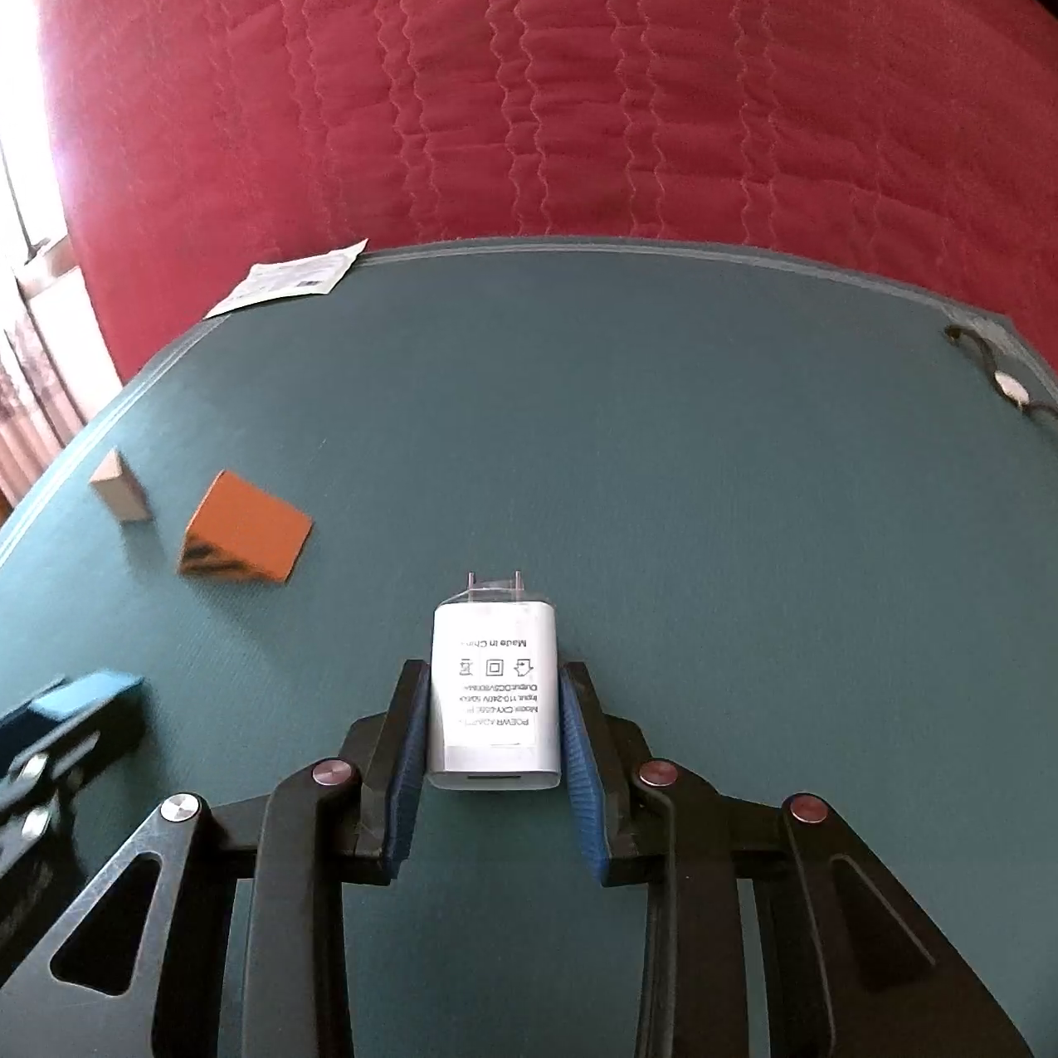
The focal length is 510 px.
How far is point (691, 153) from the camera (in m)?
0.300
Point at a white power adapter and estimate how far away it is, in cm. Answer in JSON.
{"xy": [494, 694], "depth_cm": 10.4}
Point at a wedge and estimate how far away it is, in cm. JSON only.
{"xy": [246, 532], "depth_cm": 16.0}
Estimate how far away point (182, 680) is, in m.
0.143
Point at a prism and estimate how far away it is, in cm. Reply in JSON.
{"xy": [121, 486], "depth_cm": 18.5}
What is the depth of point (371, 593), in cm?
15.8
